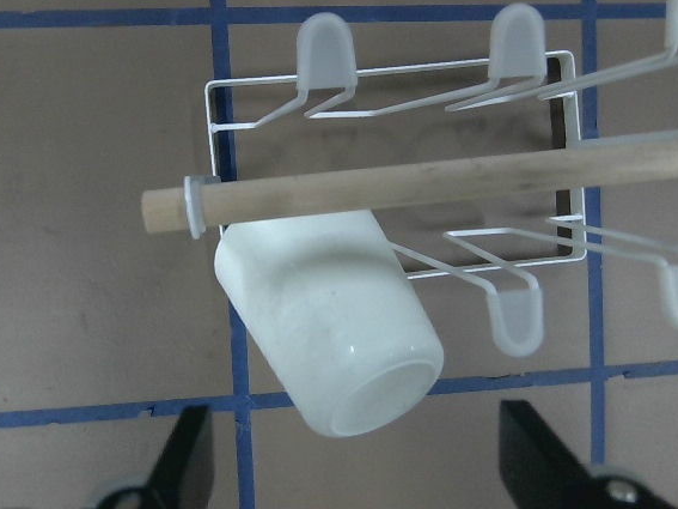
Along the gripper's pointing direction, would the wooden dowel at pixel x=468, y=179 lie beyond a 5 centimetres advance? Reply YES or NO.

NO

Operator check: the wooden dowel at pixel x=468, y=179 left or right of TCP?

right

